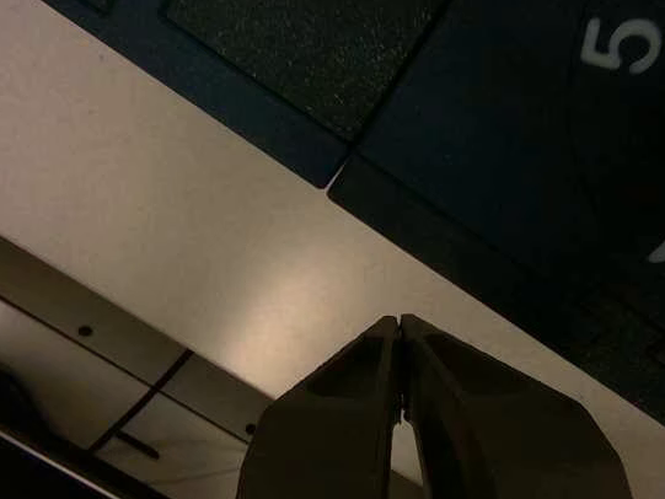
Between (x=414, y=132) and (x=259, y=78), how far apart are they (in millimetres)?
27

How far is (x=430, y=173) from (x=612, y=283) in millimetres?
36

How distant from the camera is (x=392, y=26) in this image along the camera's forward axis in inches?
3.06

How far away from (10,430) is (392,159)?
0.986 feet

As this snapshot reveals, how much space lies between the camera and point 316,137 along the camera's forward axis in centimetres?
8.9

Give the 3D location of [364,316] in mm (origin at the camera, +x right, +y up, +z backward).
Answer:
(14, -27, -215)

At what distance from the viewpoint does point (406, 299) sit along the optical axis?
20.6 centimetres

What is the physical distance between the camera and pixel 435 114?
82mm

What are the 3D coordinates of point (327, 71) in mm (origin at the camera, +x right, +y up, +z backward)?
(-1, 28, -83)

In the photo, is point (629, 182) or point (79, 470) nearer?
point (629, 182)

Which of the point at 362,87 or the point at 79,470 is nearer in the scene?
the point at 362,87

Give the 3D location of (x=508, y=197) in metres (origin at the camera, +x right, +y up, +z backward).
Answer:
(0.029, 0.009, -0.084)

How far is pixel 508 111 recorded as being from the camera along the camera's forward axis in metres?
0.079

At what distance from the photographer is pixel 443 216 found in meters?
0.089

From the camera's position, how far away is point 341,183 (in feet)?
0.299

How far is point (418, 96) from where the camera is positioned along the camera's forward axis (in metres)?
0.082

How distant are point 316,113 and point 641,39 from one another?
1.94 inches

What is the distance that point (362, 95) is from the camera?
0.084 metres

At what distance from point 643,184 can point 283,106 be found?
0.059m

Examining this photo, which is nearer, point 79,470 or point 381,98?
point 381,98
